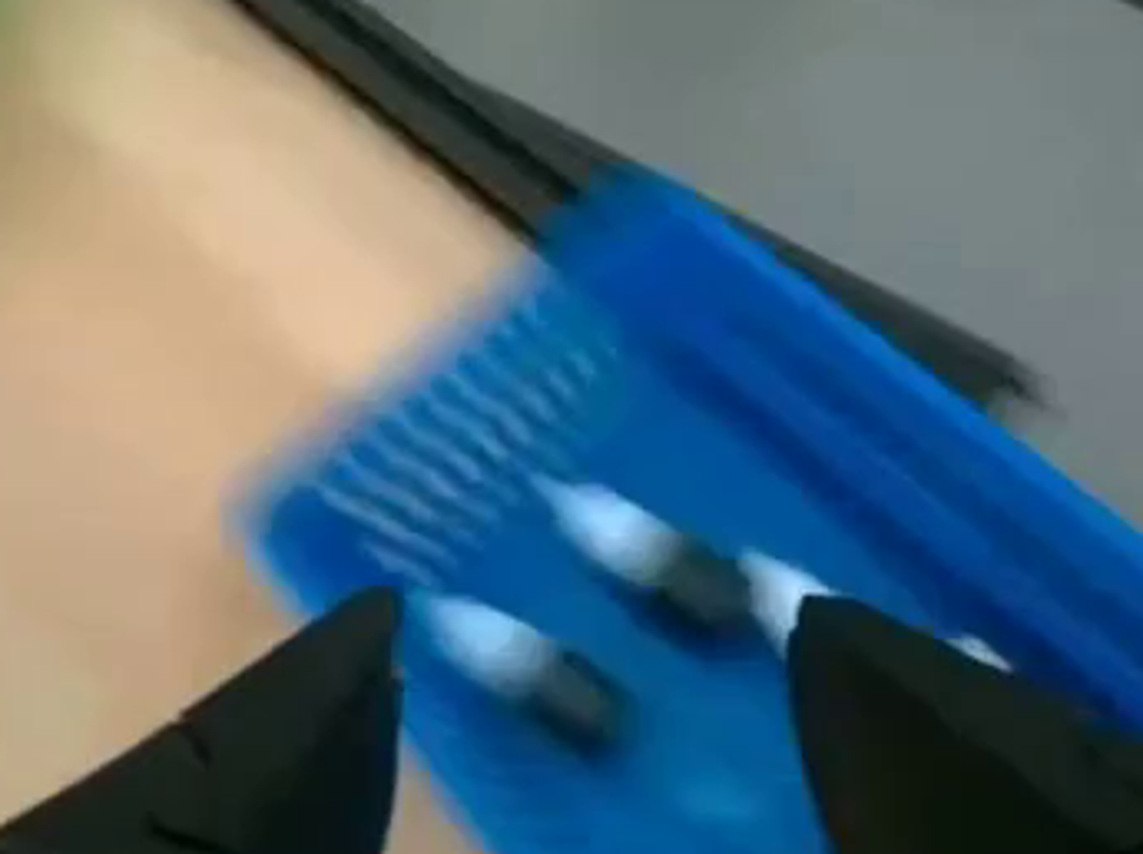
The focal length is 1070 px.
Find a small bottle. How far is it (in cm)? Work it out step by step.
Position in the image: (525, 670)
Edge pixels: (418, 597), (621, 730)
Size in pixels = sqrt((621 - 418)^2 + (730 - 597)^2) = 243 px
Physical size: about 5.2 cm
Distance = focal length * physical size / size in pixels = 1070 * 5.2 / 243 = 22.9 cm
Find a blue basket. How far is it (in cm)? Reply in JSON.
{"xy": [664, 375], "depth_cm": 24.8}
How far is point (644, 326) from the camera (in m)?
0.239
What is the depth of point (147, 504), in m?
0.263
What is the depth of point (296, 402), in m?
0.269
